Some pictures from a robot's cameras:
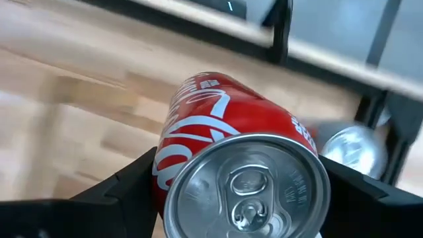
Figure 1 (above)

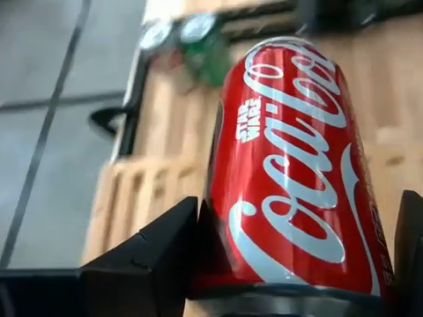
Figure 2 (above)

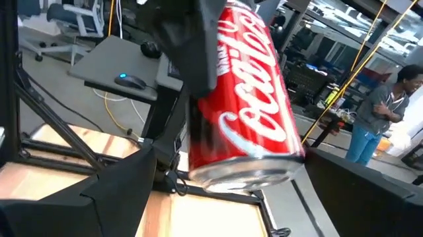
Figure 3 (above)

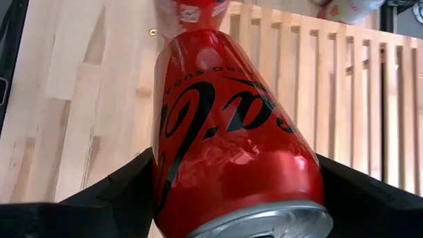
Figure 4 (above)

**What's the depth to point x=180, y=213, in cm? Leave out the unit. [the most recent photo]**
6.5

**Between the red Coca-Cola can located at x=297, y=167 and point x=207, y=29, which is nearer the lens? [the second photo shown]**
red Coca-Cola can located at x=297, y=167

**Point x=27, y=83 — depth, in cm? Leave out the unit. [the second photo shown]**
219.2

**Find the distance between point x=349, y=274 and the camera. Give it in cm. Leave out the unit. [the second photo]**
6.7

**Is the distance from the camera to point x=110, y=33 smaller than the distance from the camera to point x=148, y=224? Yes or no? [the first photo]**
no

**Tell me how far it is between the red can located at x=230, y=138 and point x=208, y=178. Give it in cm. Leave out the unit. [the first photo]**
1.6

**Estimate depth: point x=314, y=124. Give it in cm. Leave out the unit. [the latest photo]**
28.3

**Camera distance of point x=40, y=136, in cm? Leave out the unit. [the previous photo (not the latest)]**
59.3

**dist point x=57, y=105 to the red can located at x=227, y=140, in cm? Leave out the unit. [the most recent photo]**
41.1

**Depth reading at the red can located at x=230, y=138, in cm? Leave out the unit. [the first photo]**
7.0

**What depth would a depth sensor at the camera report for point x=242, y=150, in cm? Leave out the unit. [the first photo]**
7.2

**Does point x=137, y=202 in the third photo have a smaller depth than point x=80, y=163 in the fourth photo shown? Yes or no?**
yes

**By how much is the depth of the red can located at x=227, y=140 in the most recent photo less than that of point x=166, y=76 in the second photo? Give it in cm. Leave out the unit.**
43.6

